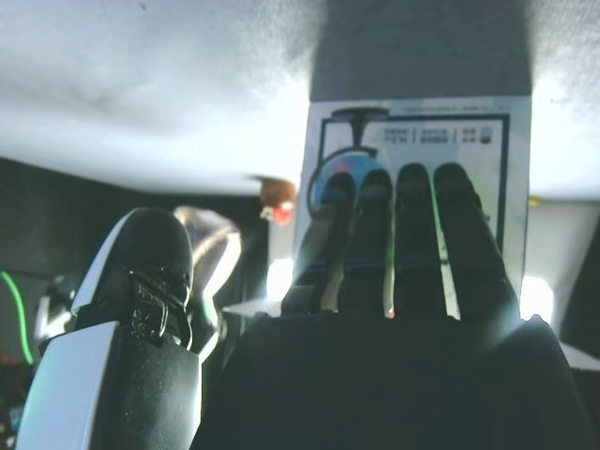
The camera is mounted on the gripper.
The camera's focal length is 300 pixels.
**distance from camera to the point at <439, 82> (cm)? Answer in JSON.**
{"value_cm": 17.7}

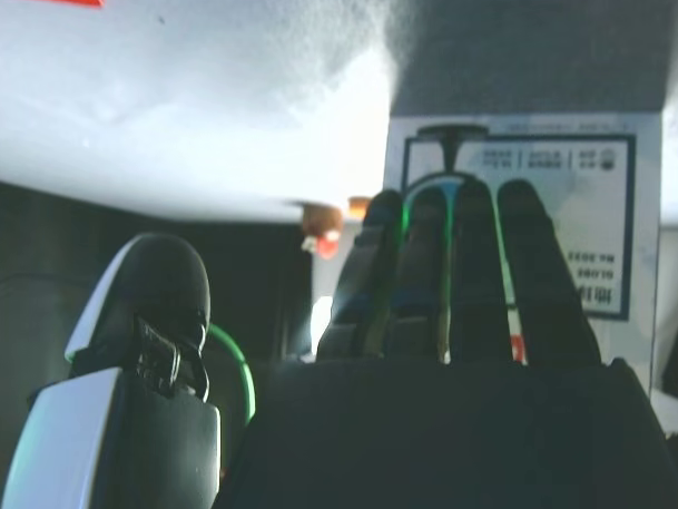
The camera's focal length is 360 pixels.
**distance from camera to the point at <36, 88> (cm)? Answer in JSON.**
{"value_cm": 25.3}

